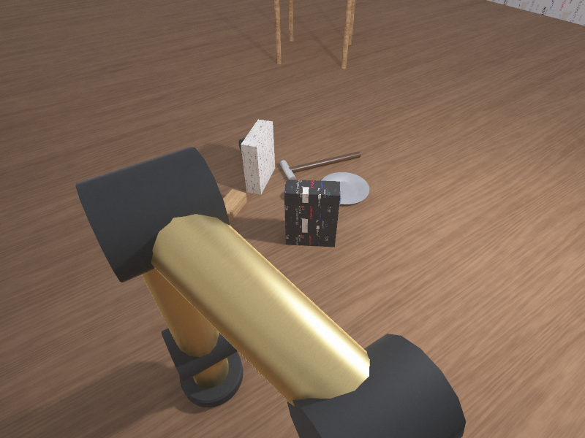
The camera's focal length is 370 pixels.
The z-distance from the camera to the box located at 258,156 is 1.23 metres.
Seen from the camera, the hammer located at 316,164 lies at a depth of 1.43 metres.
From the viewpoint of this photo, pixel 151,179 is 0.35 metres away.
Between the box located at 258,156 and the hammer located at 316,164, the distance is 0.29 metres.
